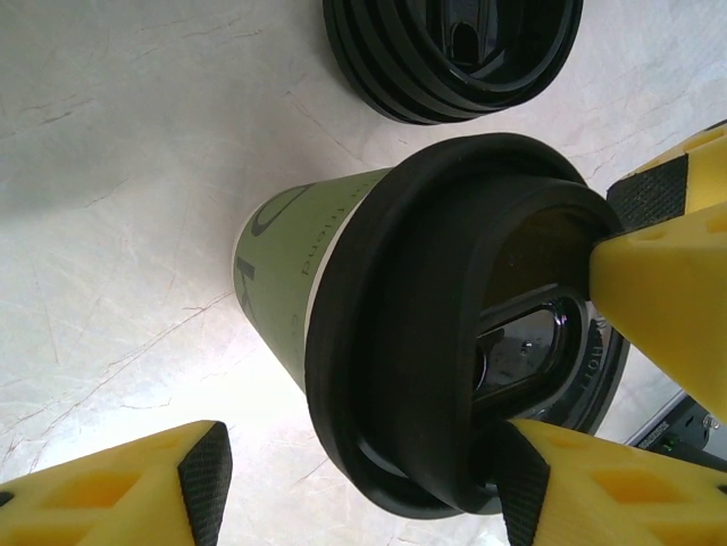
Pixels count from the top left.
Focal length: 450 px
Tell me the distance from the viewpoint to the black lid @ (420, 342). 7.4 centimetres
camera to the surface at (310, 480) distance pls 21.6 centimetres
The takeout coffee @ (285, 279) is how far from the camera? 10.9 centimetres
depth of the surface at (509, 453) 8.4 centimetres
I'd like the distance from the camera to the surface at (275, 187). 18.1 centimetres
